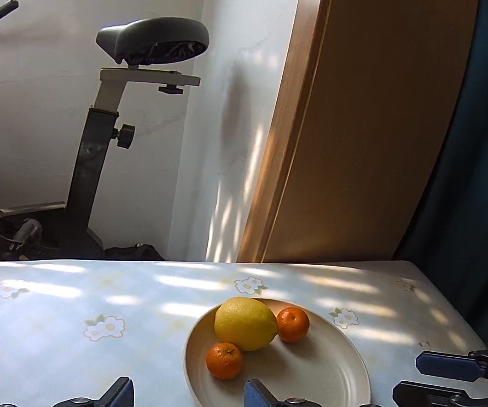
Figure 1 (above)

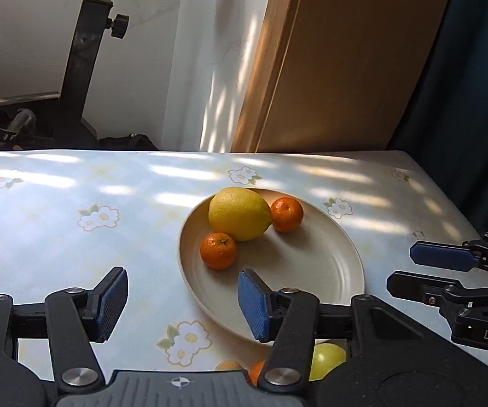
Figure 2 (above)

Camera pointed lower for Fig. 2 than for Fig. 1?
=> Yes.
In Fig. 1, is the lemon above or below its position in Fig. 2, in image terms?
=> Below.
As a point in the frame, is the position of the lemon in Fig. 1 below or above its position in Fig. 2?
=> Below.
